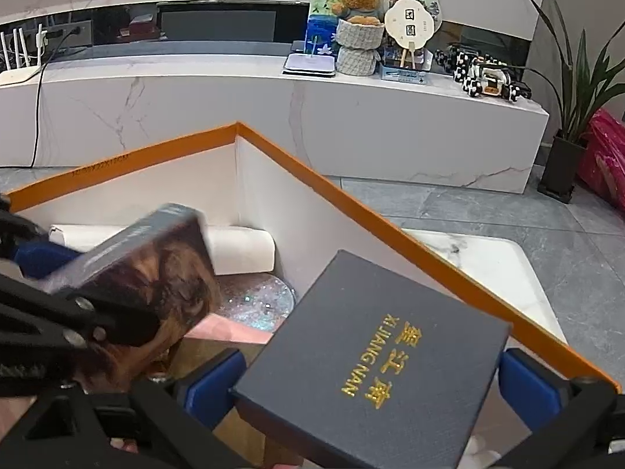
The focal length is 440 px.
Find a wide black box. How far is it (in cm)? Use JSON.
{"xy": [379, 369], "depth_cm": 11.8}
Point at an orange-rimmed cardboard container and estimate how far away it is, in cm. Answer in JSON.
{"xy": [231, 173], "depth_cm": 31.3}
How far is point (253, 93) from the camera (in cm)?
112.0
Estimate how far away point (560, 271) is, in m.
1.11
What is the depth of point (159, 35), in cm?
119.7
